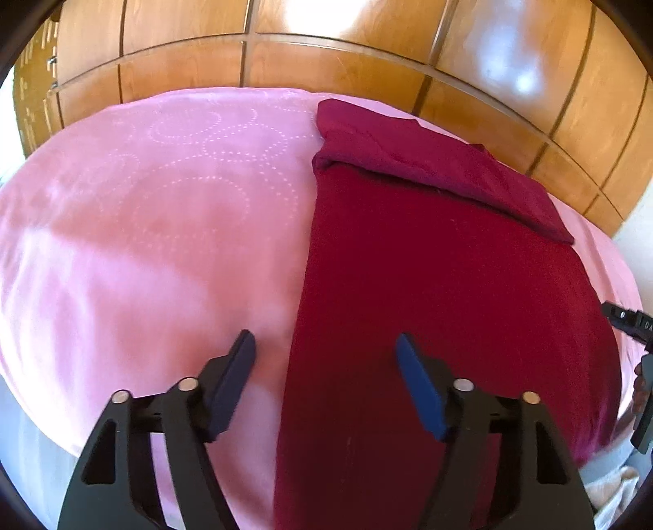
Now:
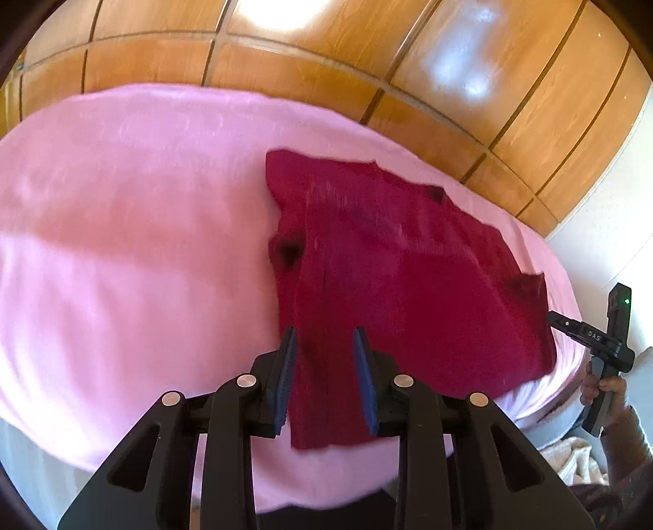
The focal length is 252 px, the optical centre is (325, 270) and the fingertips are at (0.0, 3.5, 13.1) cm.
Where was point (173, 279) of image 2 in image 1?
[164, 271]
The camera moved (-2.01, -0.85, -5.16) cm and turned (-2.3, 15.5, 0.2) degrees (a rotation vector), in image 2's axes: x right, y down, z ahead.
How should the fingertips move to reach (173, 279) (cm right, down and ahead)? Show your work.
Match in image 1: (164, 271)
Lens distortion: significant, but it mostly cancels in the depth
With the camera's turn undone = (164, 271) rotated by (2.3, -15.5, -0.2) degrees = (44, 261)
Disparity in x = 44 − 173 = -129 px
Pixels from centre = 44 − 325 = -281 px
Depth = (focal length × move right − pixels from centre × move ahead) ÷ disparity = (252 × (-2.01) − (-281) × (-5.16)) ÷ (-129) = (-506.52 − 1449.96) ÷ (-129) = -1956.48 ÷ (-129) = 15.2 cm
Right of the camera ≈ -10.6 cm
Down from the camera ≈ 0.6 cm
From the fingertips = (right, down, depth) − fingertips = (-10.6, 0.6, 15.2) − (0.0, 3.5, 13.1) = (-10.6, -2.9, 2.1) cm
Between the fingers? no
